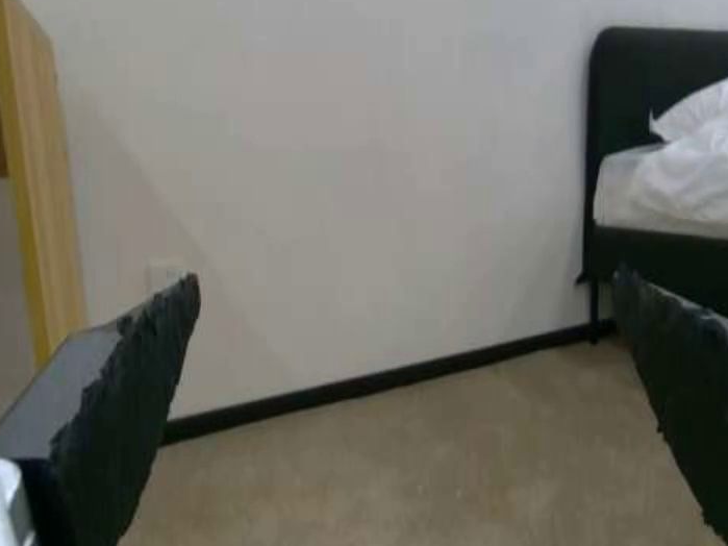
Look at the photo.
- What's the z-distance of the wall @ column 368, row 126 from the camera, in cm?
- approx. 153.1 cm
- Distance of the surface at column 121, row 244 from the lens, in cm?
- approx. 131.7 cm
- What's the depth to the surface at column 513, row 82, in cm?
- approx. 170.3 cm
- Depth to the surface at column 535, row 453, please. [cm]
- approx. 121.5 cm
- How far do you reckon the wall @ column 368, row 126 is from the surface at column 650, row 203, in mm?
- approx. 878 mm
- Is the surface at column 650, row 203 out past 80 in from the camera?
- no
